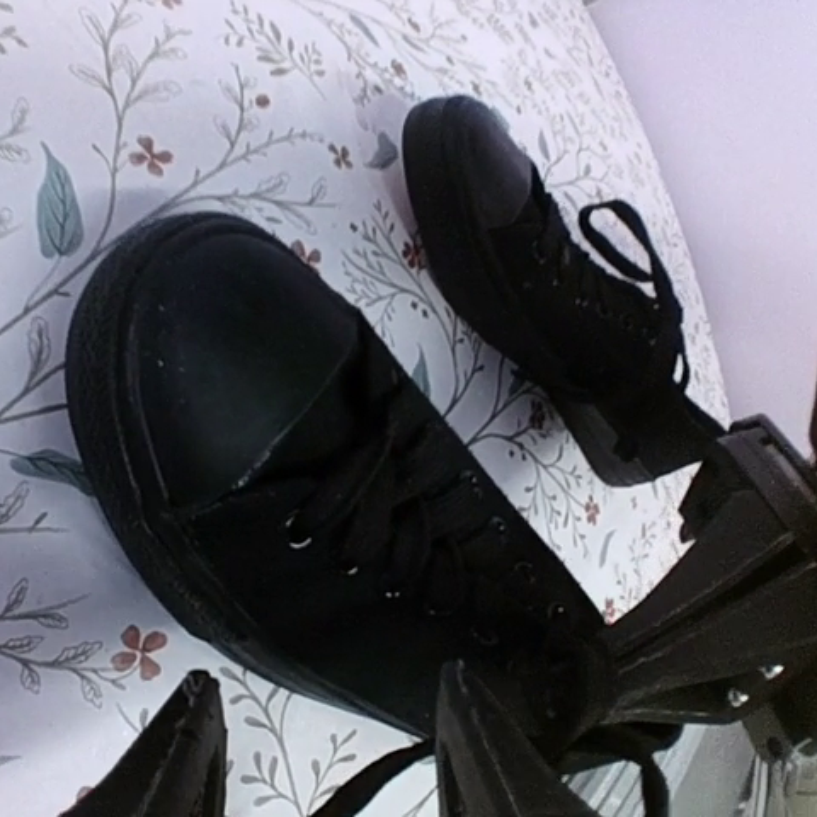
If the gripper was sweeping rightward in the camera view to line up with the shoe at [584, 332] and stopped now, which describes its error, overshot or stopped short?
stopped short
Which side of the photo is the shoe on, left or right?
right
